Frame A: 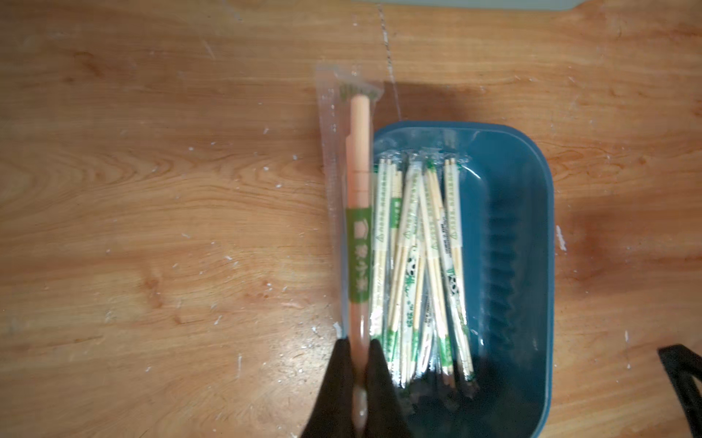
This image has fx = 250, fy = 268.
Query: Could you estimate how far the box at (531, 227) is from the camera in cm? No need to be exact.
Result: 21 centimeters
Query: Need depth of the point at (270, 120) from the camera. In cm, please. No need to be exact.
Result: 22 centimeters
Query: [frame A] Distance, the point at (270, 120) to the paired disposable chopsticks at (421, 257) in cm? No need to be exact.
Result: 18 centimeters
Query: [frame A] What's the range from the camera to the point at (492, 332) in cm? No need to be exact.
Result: 25 centimeters
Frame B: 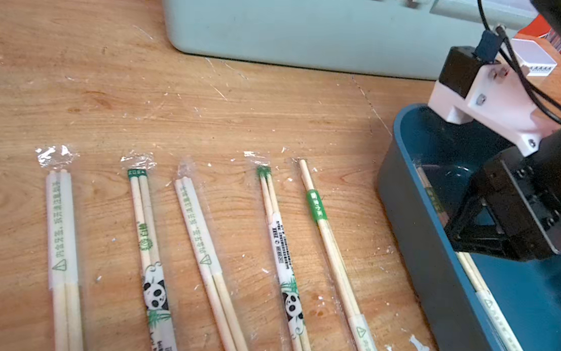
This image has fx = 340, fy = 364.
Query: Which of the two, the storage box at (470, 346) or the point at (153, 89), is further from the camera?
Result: the point at (153, 89)
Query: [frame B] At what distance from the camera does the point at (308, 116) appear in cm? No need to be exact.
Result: 34 centimeters
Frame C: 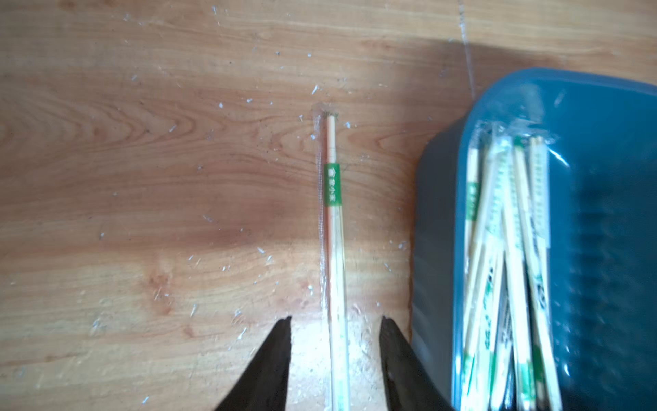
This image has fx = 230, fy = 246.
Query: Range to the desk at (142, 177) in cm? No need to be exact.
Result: 14 centimeters
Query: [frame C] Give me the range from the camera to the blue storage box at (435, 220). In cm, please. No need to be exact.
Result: 13 centimeters
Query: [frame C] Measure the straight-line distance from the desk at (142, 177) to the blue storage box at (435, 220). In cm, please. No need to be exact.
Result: 18 centimeters
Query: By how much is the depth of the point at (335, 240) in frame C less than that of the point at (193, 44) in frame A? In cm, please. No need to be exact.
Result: 5 centimeters
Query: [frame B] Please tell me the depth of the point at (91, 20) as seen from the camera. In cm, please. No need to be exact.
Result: 36 centimeters
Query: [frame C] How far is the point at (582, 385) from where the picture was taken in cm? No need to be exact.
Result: 18 centimeters
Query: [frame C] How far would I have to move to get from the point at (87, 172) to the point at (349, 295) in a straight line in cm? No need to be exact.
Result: 18 centimeters
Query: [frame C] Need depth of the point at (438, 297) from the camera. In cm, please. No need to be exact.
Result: 13 centimeters
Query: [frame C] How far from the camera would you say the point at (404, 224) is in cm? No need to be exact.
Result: 17 centimeters
